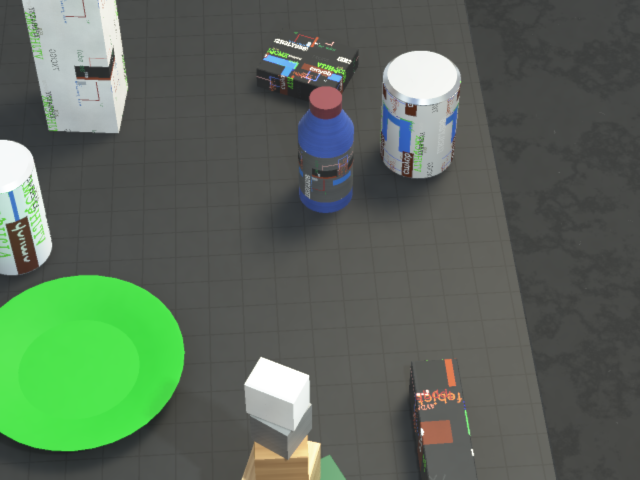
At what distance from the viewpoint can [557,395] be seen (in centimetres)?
227.0

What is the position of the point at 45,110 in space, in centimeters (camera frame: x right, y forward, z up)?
(-27.6, 147.6, 13.0)

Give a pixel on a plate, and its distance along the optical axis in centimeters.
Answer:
[85, 362], 130.8 centimeters

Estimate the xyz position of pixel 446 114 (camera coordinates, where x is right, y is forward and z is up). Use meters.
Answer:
(0.120, 1.392, 0.119)

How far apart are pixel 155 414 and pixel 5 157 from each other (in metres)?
0.27

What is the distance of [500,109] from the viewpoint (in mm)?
2672

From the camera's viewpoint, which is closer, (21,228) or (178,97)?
(21,228)

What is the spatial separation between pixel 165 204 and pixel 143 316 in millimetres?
147

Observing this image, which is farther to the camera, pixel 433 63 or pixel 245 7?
pixel 245 7

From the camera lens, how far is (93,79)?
143.9 centimetres

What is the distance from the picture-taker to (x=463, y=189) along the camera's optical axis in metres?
1.45

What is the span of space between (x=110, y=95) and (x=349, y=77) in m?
0.26

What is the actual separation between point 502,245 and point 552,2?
5.117 feet

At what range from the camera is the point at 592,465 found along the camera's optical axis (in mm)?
2190

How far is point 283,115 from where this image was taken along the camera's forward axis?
1.51 m

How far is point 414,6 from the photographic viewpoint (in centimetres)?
162.1

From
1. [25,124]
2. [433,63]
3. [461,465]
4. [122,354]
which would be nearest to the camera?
[461,465]

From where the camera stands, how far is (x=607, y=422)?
223.8 cm

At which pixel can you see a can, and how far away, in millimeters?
(419,114), 1381 millimeters
